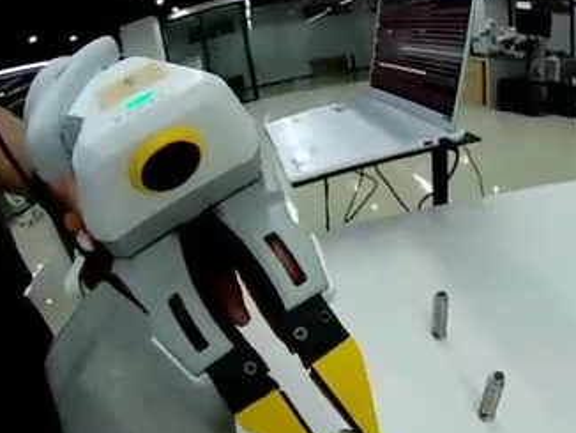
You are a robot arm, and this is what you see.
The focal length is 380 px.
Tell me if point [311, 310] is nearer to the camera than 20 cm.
yes
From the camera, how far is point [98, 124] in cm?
10.8
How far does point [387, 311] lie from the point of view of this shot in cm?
40.9
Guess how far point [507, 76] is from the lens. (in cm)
415.9
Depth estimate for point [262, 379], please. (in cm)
13.4
